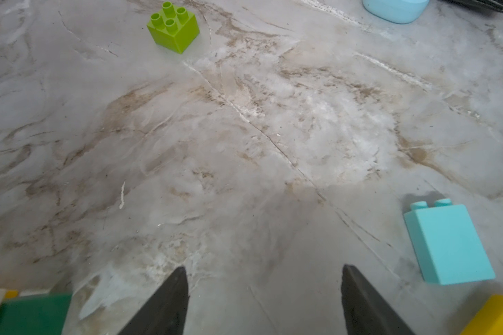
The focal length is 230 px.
- Look at the lone lime cube at x=174, y=29. Is the light blue brick at x=447, y=245 closer to the camera than that, or farther?
A) farther B) closer
- B) closer
- In this photo, would you say the lone lime cube at x=174, y=29 is down or up from the light blue brick at x=447, y=245?
A) up B) down
- A) up
- Choose right or left: which side of the light blue brick at x=447, y=245 is the gripper on in the image?
A) right B) left
- B) left
- Horizontally in the image, is the lone lime cube at x=174, y=29 on the left or the right of the light blue brick at x=447, y=245?
A) left B) right
- A) left
